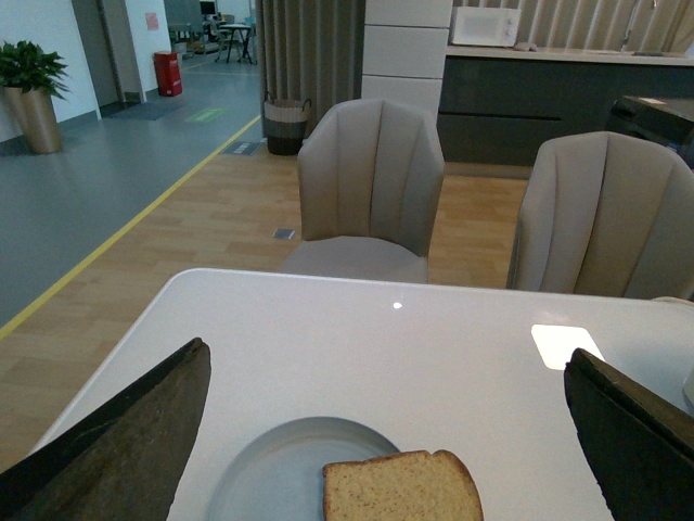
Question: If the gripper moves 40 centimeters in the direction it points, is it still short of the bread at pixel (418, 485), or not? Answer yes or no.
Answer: no

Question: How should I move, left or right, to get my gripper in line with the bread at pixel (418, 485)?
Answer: right

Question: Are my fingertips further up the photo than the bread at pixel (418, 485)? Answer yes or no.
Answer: yes

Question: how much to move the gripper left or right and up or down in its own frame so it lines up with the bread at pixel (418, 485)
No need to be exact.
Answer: right by 6 centimeters, down by 31 centimeters

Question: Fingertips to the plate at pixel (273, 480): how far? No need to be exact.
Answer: around 40 centimeters

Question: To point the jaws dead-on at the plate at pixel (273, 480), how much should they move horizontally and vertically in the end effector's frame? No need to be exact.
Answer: left by 8 centimeters, down by 34 centimeters

